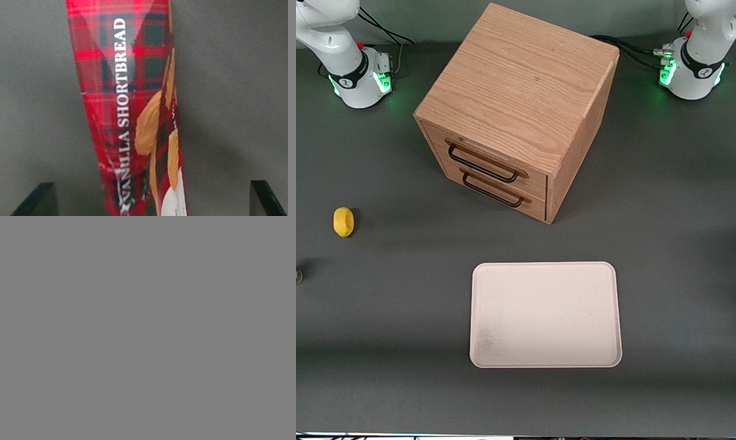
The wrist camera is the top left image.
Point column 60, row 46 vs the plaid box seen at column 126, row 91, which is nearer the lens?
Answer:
the plaid box seen at column 126, row 91
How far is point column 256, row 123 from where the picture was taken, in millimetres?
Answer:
238 mm
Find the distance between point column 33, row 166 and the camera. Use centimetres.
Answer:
24.8 cm
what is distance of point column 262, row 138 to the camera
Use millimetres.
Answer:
241 mm
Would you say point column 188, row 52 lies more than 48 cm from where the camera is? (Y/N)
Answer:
N
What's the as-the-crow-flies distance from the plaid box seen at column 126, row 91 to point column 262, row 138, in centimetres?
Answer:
15.7 cm
